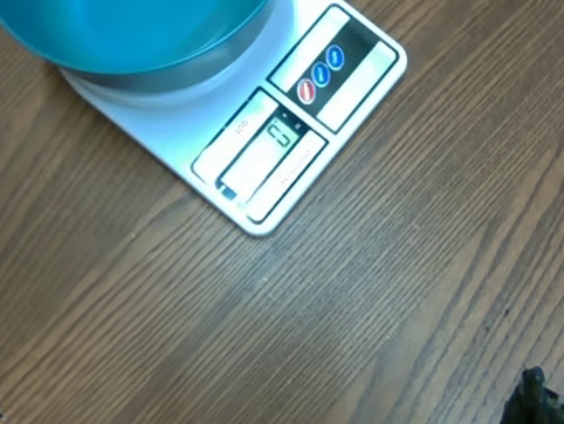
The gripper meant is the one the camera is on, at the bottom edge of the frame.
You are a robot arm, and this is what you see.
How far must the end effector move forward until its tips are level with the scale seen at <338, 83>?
roughly 264 mm
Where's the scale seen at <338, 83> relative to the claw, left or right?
right
